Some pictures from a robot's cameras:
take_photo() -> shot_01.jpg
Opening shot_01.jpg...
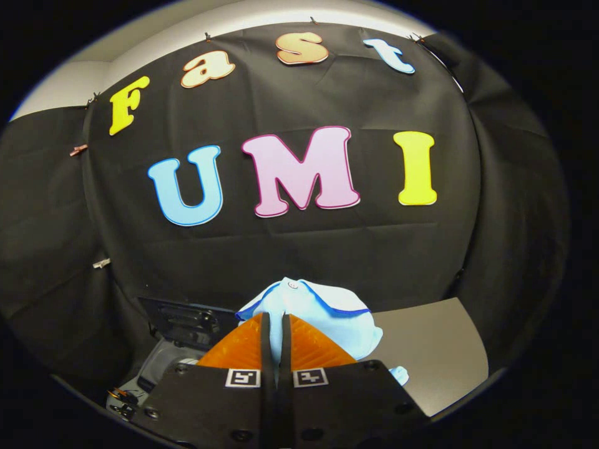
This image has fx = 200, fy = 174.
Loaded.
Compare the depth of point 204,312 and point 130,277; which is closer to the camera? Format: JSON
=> {"estimate": "point 204,312"}
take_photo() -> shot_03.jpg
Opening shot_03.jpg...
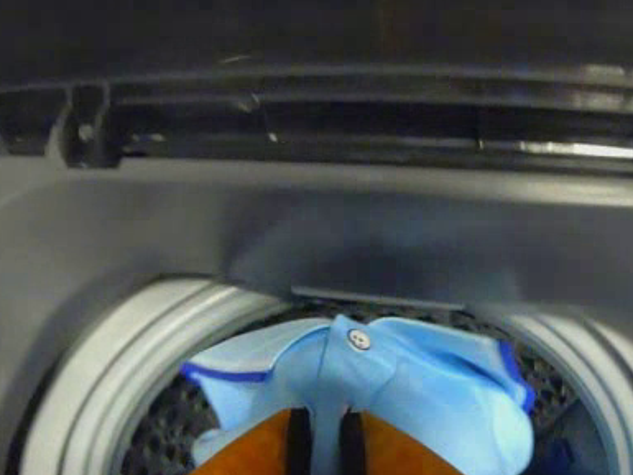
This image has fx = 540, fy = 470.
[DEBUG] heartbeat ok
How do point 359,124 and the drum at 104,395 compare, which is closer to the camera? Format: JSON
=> {"estimate": "point 359,124"}
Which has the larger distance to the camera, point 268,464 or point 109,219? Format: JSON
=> {"estimate": "point 109,219"}
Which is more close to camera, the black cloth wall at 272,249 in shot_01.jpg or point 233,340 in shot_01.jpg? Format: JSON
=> {"estimate": "point 233,340 in shot_01.jpg"}
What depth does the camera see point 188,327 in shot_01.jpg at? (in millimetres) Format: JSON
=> {"estimate_mm": 416}
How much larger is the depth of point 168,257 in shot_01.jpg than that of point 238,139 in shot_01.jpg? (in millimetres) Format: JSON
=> {"estimate_mm": 143}
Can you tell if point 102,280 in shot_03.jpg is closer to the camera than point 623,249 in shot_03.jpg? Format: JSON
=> {"estimate": false}
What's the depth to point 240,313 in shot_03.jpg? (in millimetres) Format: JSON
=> {"estimate_mm": 246}
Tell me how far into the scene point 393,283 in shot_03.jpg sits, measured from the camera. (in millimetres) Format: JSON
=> {"estimate_mm": 210}
